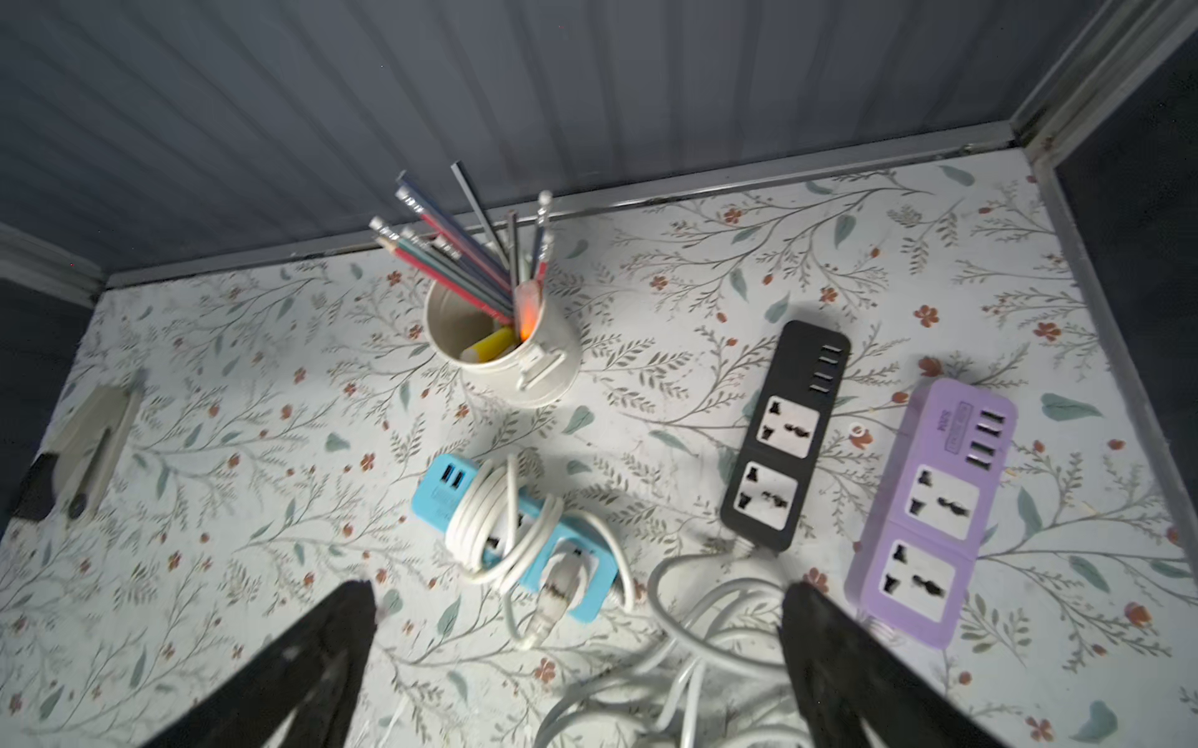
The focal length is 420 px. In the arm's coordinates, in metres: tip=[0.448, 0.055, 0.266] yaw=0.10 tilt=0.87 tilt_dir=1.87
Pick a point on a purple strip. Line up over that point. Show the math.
Purple strip: pixel (933, 512)
Going straight down, the gripper lands at: (654, 569)
Gap right in the image ≈ 0.176 m
Gap up in the image ≈ 0.035 m
Image right, in the arm's axes = (cos(yaw), sin(yaw)) = (cos(0.10), sin(0.10)) = (0.995, 0.100)
Image up, in the arm's axes = (-sin(yaw), cos(yaw)) = (-0.100, 0.995)
Move = gap right * image right + gap up * image up = 0.176 * (0.995, 0.100) + 0.035 * (-0.100, 0.995) = (0.172, 0.052) m
Goal = tip + move = (0.448, 0.055) + (0.172, 0.052) = (0.620, 0.107) m
Distance to move = sqrt(0.172^2 + 0.052^2) = 0.180 m
Lined up before moving (within 0.02 m)? 0.180 >= 0.02, so no
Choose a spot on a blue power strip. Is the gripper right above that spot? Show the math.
Blue power strip: pixel (440, 499)
Going straight down, the gripper lands at: (654, 569)
Gap right in the image ≈ -0.155 m
Gap up in the image ≈ 0.043 m
Image right, in the arm's axes = (cos(yaw), sin(yaw)) = (cos(0.10), sin(0.10)) = (0.995, 0.100)
Image up, in the arm's axes = (-sin(yaw), cos(yaw)) = (-0.100, 0.995)
Move = gap right * image right + gap up * image up = -0.155 * (0.995, 0.100) + 0.043 * (-0.100, 0.995) = (-0.159, 0.027) m
Goal = tip + move = (0.448, 0.055) + (-0.159, 0.027) = (0.289, 0.082) m
Distance to move = sqrt((-0.159)^2 + 0.027^2) = 0.161 m
Lined up (within 0.02 m)? 0.161 >= 0.02, so no
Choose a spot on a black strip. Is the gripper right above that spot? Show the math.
Black strip: pixel (785, 440)
Going straight down, the gripper lands at: (654, 569)
Gap right in the image ≈ 0.097 m
Gap up in the image ≈ 0.081 m
Image right, in the arm's axes = (cos(yaw), sin(yaw)) = (cos(0.10), sin(0.10)) = (0.995, 0.100)
Image up, in the arm's axes = (-sin(yaw), cos(yaw)) = (-0.100, 0.995)
Move = gap right * image right + gap up * image up = 0.097 * (0.995, 0.100) + 0.081 * (-0.100, 0.995) = (0.088, 0.090) m
Goal = tip + move = (0.448, 0.055) + (0.088, 0.090) = (0.536, 0.145) m
Distance to move = sqrt(0.088^2 + 0.090^2) = 0.126 m
Lined up (within 0.02 m)? 0.126 >= 0.02, so no
